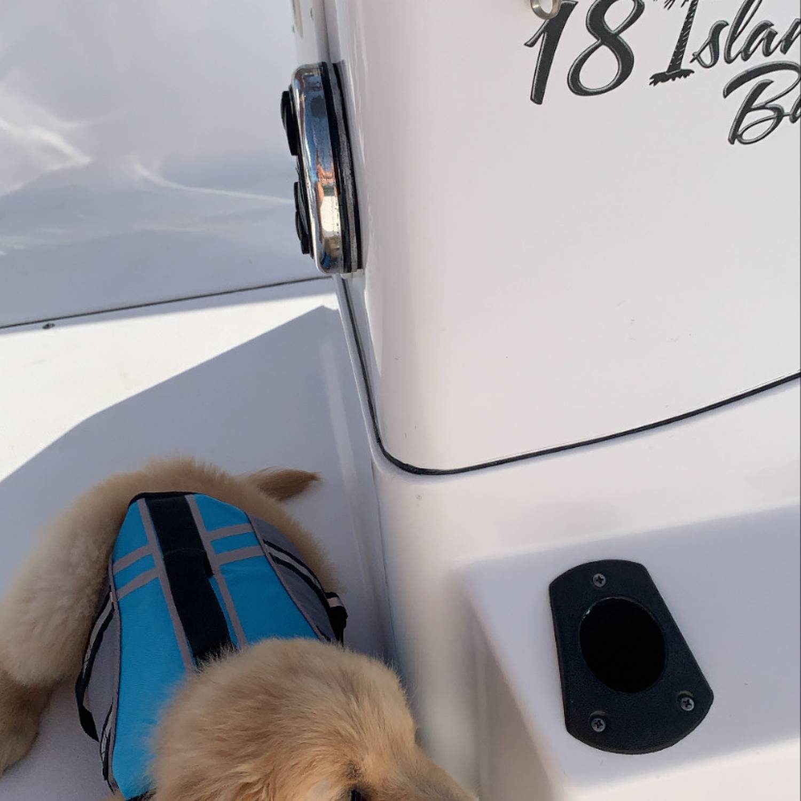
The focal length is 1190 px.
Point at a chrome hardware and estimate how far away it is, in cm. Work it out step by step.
Pixel: (323, 169)
Opposite edges: (308, 65), (336, 273)
Size in the image = √((336 - 308)² + (273 - 65)²) = 210 px
Actual size ≈ 18.0 cm
Depth = focal length · actual size / size in the image = 1190 · 18.0 / 210 = 102.0 cm
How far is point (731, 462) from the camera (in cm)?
107.6
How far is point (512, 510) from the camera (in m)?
1.072
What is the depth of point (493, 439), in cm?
102.7
